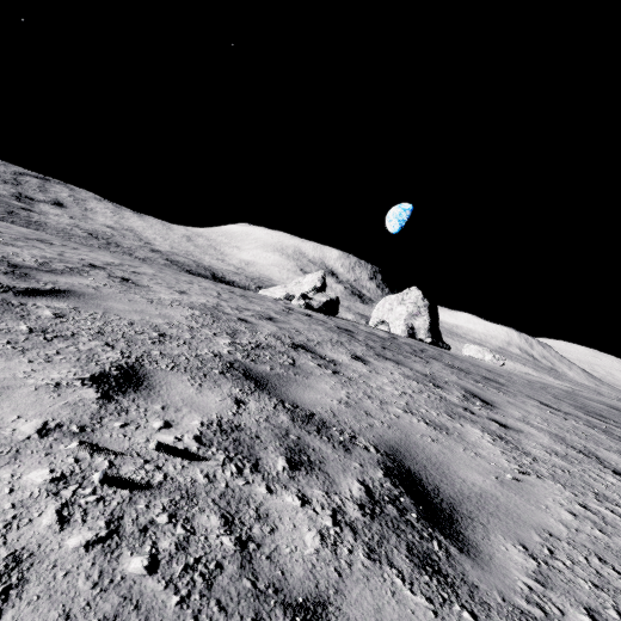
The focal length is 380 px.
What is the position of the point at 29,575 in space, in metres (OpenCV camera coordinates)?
(-0.74, 0.70, 1.05)

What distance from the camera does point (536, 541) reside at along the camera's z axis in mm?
1982

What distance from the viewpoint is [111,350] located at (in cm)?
297

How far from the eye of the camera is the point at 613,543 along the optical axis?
219cm

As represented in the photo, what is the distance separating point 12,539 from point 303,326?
710 cm

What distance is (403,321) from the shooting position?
3603 cm

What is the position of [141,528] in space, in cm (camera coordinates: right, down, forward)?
(-56, 74, 131)

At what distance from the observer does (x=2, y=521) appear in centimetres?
119

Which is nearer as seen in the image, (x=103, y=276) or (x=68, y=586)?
(x=68, y=586)

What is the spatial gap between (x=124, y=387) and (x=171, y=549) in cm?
135

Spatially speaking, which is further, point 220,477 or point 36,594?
point 220,477

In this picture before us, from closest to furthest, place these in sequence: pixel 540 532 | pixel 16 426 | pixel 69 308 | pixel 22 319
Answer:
pixel 16 426 → pixel 540 532 → pixel 22 319 → pixel 69 308

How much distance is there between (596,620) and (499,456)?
180cm

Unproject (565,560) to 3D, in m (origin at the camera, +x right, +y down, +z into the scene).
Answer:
(1.33, 1.31, 1.87)

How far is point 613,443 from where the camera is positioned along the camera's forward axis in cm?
517

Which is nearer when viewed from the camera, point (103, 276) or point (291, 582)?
point (291, 582)

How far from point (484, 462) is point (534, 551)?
1115 mm

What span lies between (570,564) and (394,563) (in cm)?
110

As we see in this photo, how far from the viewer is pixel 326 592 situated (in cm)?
125

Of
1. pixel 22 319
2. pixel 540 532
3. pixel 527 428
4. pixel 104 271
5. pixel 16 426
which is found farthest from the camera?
pixel 104 271

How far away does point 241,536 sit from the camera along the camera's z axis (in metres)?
1.40

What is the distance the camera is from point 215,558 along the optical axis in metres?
1.27

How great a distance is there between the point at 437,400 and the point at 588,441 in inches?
86.8
